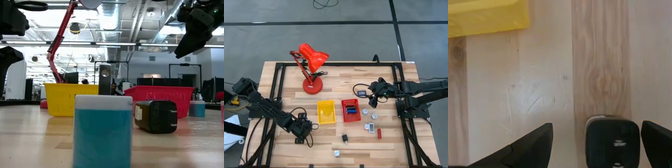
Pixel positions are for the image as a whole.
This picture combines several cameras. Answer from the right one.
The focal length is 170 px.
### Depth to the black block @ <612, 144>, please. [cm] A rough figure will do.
About 11 centimeters

